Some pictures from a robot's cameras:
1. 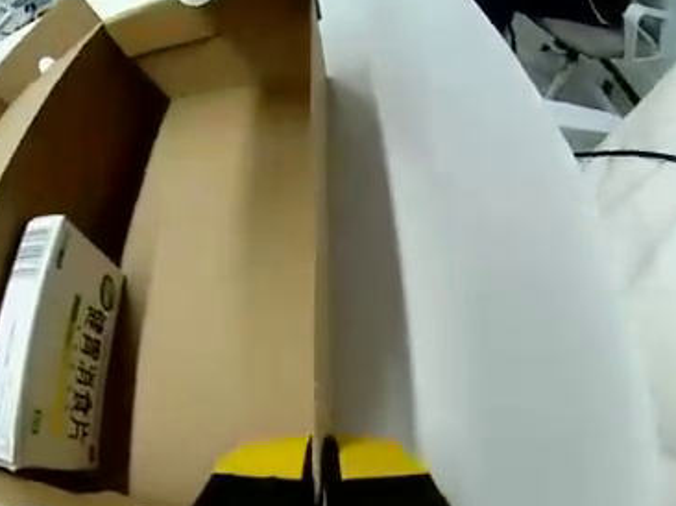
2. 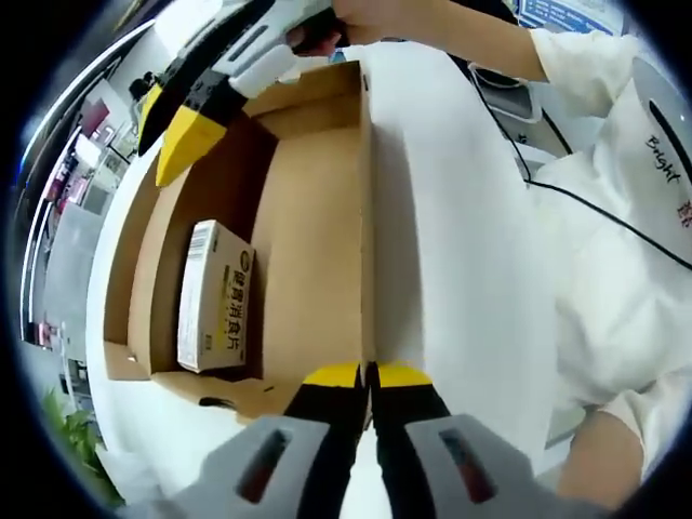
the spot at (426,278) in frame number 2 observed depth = 18.3 centimetres
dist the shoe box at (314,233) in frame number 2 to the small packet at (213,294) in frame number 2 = 10.7 centimetres
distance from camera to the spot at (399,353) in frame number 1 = 17.6 centimetres
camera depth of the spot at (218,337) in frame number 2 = 15.0 centimetres
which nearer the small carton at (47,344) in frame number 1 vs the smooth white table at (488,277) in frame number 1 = The small carton
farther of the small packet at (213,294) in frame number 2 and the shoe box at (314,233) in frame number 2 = The shoe box
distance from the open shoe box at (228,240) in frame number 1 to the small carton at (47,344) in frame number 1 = 11.0 centimetres
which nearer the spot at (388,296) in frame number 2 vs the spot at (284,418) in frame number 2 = The spot at (284,418) in frame number 2
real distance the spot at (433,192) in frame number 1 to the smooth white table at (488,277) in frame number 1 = 5.9 centimetres
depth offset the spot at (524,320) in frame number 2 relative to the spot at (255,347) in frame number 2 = -2.7 centimetres
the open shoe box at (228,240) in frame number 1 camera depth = 20.7 centimetres
